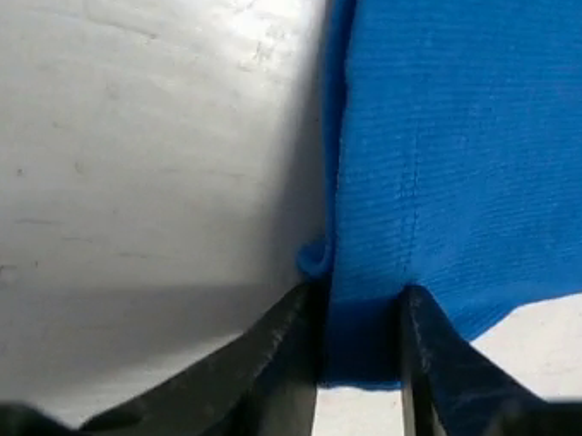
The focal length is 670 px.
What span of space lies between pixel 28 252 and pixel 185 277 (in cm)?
2.9

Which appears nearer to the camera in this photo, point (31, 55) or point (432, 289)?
point (31, 55)

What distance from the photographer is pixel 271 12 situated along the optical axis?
0.354 ft

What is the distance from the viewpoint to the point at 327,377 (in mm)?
151

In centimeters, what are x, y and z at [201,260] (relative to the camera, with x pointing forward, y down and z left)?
(13.2, 0.8, 1.7)

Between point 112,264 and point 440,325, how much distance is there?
59 millimetres

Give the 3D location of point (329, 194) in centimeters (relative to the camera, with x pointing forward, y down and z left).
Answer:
(13.1, -0.5, -0.8)

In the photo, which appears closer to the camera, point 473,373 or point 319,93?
point 473,373

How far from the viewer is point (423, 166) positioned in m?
0.133

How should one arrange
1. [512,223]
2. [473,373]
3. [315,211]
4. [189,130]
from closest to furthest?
[473,373], [189,130], [315,211], [512,223]

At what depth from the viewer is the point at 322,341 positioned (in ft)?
0.479

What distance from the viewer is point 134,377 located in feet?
0.467

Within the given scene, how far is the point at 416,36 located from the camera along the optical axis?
11.8cm

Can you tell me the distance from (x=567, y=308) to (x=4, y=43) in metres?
0.180

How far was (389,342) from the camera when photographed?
0.152 meters

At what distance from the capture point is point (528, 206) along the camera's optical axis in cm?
15.9

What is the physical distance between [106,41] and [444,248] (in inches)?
3.29

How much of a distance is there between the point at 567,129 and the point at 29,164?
11.3 cm

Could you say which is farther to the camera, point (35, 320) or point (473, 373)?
point (35, 320)

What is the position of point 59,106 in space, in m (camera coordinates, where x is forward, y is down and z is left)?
(0.103, -0.016, 0.033)

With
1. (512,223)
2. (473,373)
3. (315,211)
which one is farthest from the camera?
(512,223)

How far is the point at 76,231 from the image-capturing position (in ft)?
0.382

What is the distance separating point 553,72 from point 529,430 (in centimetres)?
12.0
